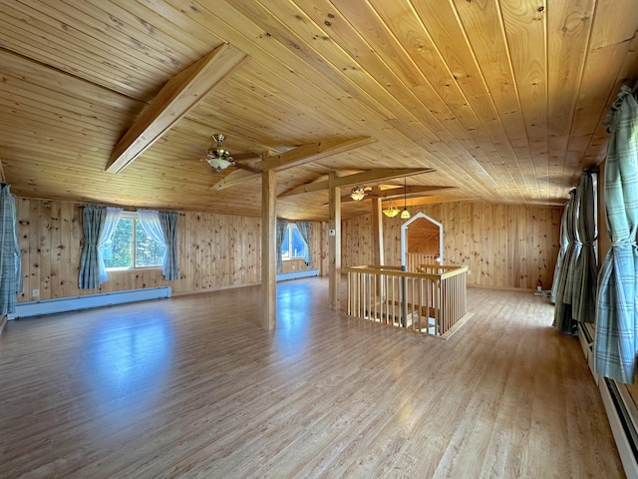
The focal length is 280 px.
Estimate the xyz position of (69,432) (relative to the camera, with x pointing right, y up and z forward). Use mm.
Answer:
(-1760, -1359, 1940)

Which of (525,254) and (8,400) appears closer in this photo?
(8,400)

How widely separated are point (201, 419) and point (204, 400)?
0.86 ft

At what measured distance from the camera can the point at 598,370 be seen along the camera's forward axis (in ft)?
5.51

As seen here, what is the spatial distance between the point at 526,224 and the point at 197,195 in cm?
820

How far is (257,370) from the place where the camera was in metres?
2.86

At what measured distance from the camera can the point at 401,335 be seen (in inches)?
153

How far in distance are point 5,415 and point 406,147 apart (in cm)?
425

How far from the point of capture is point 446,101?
180cm

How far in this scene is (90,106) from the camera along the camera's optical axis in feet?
9.22

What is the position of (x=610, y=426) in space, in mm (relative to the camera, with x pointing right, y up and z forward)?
(2066, -1324, 1951)

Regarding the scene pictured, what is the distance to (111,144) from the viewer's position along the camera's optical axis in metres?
3.60

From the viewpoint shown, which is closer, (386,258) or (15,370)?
(15,370)

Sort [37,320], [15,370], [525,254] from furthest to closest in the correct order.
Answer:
[525,254], [37,320], [15,370]

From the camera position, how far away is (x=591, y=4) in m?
0.93

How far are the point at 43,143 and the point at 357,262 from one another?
352 inches

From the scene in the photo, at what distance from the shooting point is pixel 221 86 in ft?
7.86

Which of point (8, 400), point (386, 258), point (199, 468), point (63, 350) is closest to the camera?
point (199, 468)

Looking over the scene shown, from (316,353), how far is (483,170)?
121 inches

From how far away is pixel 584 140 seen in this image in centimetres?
218

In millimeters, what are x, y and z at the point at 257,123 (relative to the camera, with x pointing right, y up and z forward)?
(-695, 1316, 3121)

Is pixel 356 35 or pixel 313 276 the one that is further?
pixel 313 276

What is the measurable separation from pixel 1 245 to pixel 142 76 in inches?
130
